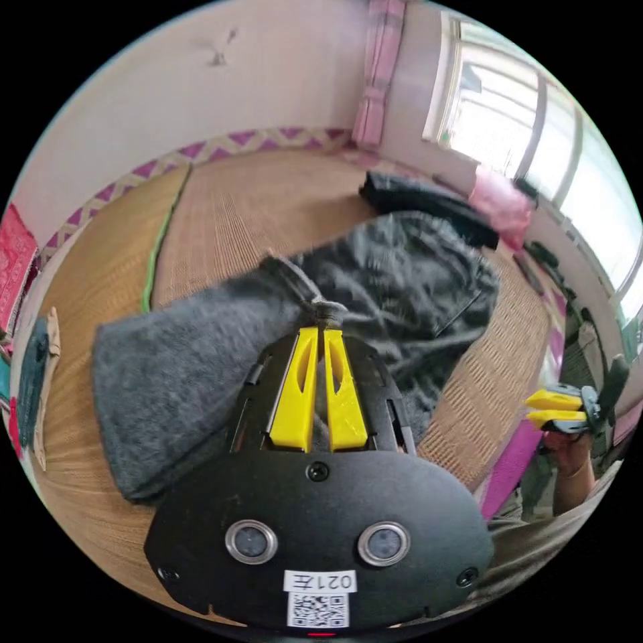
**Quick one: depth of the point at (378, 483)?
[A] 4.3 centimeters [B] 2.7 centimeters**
A

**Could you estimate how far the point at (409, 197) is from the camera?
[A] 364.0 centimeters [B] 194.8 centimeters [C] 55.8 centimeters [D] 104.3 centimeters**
C

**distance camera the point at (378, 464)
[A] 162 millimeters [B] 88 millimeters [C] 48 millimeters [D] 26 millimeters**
C

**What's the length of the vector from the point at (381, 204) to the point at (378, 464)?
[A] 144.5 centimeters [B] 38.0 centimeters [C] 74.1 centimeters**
C

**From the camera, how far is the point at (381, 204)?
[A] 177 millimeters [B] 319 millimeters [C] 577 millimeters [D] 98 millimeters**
C

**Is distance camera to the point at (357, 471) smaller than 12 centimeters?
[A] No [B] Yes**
B

